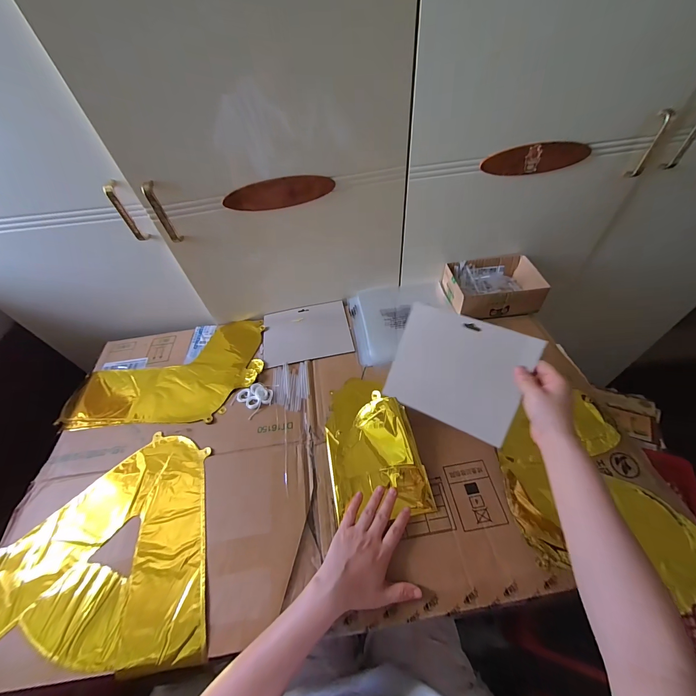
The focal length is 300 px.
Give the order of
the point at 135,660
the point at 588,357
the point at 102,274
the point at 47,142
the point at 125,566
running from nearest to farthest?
the point at 135,660
the point at 125,566
the point at 102,274
the point at 47,142
the point at 588,357

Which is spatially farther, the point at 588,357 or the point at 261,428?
the point at 588,357

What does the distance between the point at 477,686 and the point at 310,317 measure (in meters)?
0.716

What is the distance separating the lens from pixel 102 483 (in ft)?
1.668

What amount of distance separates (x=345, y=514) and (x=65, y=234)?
38.93 inches

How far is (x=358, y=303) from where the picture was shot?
2.340 feet

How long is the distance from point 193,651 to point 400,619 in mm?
264

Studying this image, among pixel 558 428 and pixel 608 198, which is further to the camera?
pixel 608 198

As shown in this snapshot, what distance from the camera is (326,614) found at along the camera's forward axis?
344 mm

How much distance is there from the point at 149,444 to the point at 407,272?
25.36 inches

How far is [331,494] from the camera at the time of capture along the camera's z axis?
47.1 cm

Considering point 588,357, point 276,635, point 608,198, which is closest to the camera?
point 276,635

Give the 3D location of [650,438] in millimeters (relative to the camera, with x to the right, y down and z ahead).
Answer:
(840, 251, 832)

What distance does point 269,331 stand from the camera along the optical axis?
0.701 metres

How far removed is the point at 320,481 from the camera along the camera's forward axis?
48.6cm

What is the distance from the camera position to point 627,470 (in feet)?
1.524

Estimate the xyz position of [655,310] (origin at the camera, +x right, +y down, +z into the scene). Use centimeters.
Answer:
(109.0, -13.4, 106.0)

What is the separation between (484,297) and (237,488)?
0.586m

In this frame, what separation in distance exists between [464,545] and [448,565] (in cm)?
3.5

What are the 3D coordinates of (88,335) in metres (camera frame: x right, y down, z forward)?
(-0.781, -0.038, 0.902)

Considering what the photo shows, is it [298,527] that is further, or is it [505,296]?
[505,296]

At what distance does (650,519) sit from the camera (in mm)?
425

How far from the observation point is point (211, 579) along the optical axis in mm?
419
